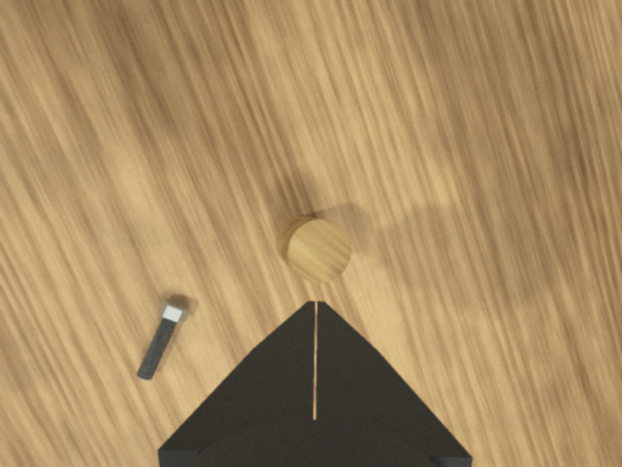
1. Compare the depth of the cylinder at column 314, row 248 and point column 541, row 73; which is closer to the camera?
That's the cylinder at column 314, row 248.
2. I'd like to know which is nearer the camera: the bolt at column 162, row 335 or point column 613, row 175.
The bolt at column 162, row 335 is in front.
3. How far does the camera sit from point column 221, row 200?
Close to 28.9 cm.
4. Camera-wise, point column 61, row 415 or point column 449, row 71, which is closer?
Should be point column 61, row 415.
5. Looking at this photo, what's the depth of point column 138, row 454?
Approximately 28.9 cm.
6. how far away is point column 168, row 234 from the camera in this shot
It's 28.3 cm away.
